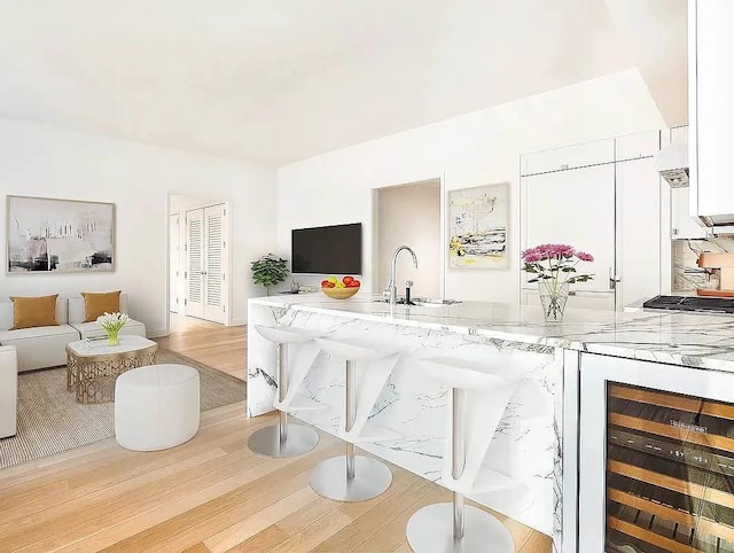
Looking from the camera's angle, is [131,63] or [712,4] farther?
[131,63]

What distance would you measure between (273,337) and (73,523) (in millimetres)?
1203

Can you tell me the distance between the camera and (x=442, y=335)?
85.4 inches

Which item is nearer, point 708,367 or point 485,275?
point 708,367

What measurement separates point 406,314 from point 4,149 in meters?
5.63

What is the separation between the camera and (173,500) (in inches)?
82.0

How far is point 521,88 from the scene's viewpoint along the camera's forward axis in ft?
13.6

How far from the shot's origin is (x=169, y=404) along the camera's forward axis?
8.74 ft

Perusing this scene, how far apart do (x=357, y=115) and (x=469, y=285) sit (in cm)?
233

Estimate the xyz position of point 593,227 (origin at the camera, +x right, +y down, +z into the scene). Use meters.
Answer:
(2.03, -0.44, 3.88)

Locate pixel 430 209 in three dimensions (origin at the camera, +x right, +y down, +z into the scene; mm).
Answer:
(1059, -1117, 7203)

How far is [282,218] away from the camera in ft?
25.0

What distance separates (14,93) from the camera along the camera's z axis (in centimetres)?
437

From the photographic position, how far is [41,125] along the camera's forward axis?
209 inches

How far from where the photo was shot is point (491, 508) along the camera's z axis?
6.64 feet

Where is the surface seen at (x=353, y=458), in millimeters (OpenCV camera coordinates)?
(-71, 980, 2334)

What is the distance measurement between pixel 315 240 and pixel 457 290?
2707mm

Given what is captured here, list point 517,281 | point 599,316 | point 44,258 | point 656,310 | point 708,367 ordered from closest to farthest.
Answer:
point 708,367 < point 599,316 < point 656,310 < point 517,281 < point 44,258

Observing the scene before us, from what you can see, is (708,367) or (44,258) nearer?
(708,367)

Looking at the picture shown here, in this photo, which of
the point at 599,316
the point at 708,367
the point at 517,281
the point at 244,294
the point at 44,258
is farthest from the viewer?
the point at 244,294

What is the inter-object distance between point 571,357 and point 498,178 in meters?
3.54

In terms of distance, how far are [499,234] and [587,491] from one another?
351 cm

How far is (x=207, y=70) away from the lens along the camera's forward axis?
150 inches
